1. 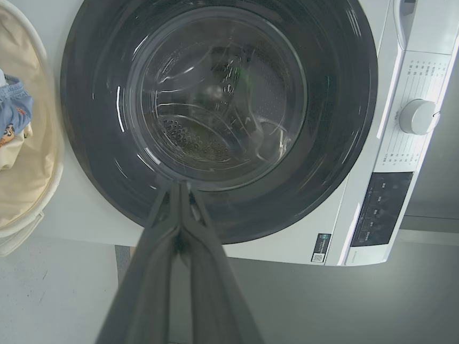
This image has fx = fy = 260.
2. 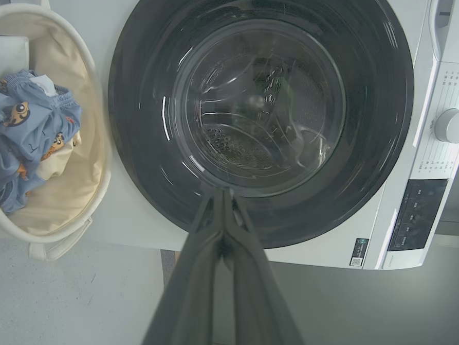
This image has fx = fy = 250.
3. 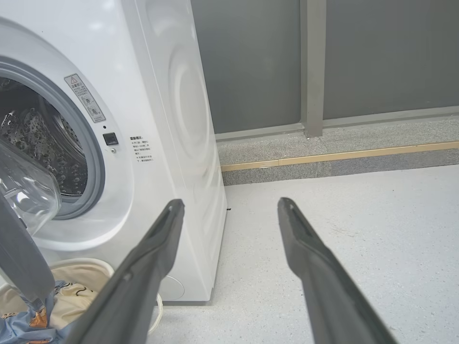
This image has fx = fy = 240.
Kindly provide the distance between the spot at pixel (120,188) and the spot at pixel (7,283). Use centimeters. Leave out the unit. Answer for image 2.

31.9

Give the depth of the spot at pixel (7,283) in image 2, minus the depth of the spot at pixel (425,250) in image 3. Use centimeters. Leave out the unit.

-18.7

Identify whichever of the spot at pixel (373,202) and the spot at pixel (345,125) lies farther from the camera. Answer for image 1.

spot at pixel (373,202)

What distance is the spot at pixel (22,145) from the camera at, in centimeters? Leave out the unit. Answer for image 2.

29.2

